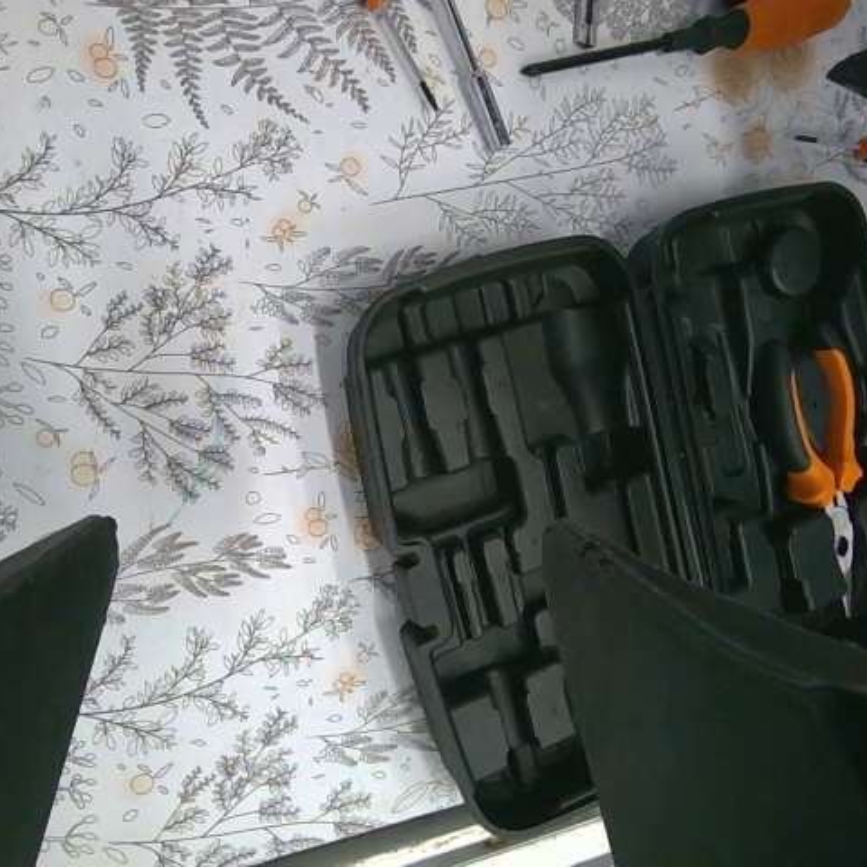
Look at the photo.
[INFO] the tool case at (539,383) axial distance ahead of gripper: 14.4 centimeters
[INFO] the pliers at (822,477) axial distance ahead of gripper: 13.6 centimeters
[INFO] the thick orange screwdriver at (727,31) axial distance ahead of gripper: 29.8 centimeters
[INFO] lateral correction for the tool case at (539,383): right
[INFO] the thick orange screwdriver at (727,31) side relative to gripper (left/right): right
